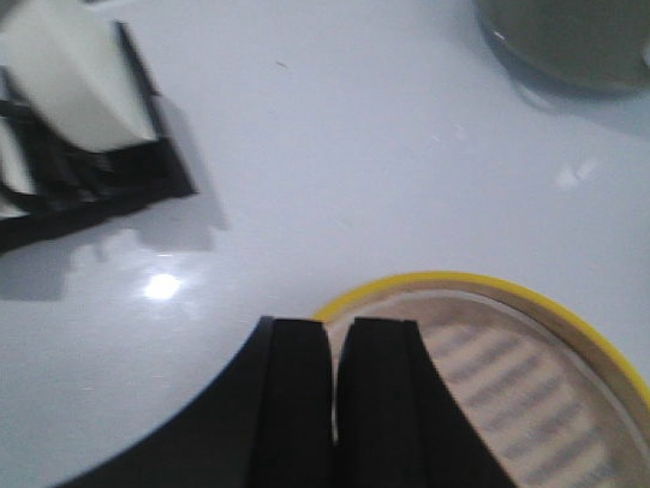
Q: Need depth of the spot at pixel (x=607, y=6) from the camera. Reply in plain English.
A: The depth of the spot at pixel (x=607, y=6) is 42.4 cm.
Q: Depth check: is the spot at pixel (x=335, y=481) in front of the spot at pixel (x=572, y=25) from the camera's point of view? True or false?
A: True.
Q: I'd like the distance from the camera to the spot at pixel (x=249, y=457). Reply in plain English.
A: The z-distance from the camera to the spot at pixel (x=249, y=457) is 7.5 cm.
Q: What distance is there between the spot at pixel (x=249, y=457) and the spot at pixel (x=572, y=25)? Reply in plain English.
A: The distance of the spot at pixel (x=249, y=457) from the spot at pixel (x=572, y=25) is about 46.8 cm.
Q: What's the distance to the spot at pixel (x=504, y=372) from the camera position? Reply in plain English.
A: Along the camera's viewing axis, the spot at pixel (x=504, y=372) is 30.3 cm out.
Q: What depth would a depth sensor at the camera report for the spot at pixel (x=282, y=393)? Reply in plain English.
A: The z-distance from the camera to the spot at pixel (x=282, y=393) is 9.2 cm.
